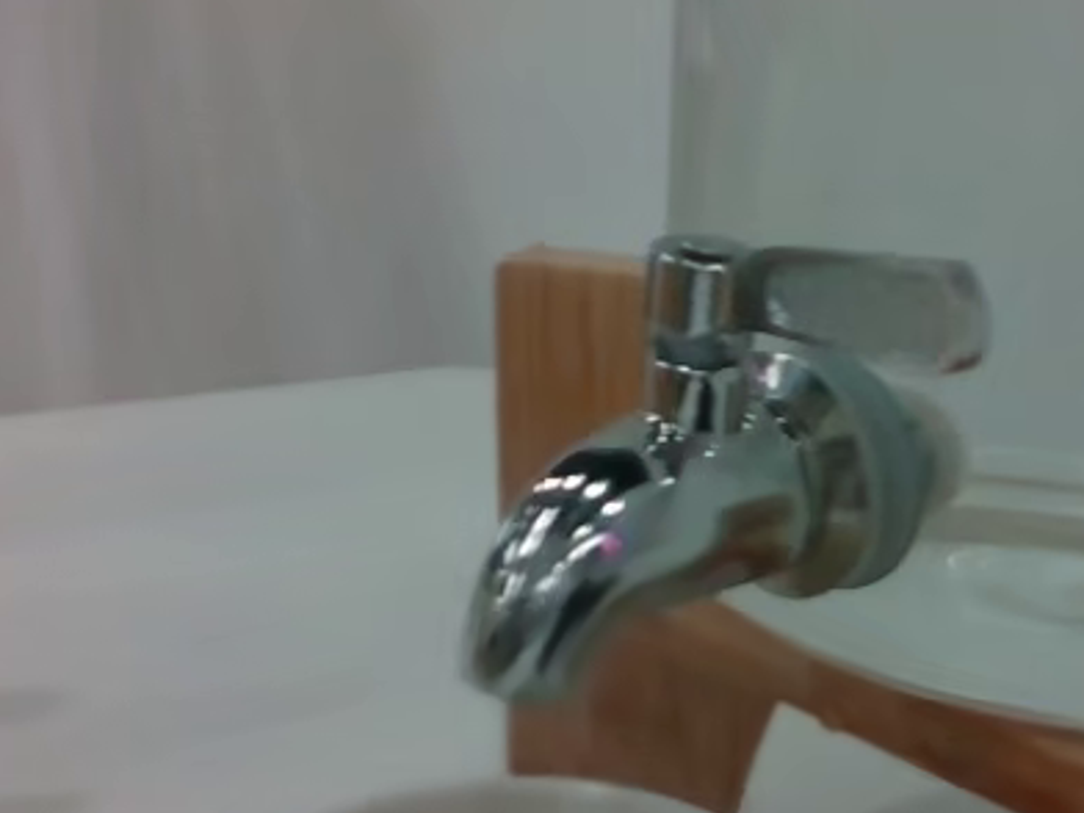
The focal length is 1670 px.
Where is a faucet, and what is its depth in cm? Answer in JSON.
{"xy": [698, 474], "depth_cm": 20.7}
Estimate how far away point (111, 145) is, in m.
1.065
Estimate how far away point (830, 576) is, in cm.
22.3
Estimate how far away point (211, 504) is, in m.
0.578
